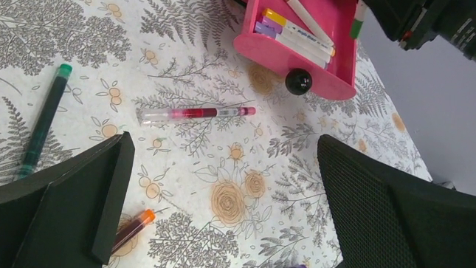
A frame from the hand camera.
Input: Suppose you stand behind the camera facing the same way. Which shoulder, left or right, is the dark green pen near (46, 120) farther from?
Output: Right
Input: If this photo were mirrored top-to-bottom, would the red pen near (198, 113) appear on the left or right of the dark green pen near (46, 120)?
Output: Right
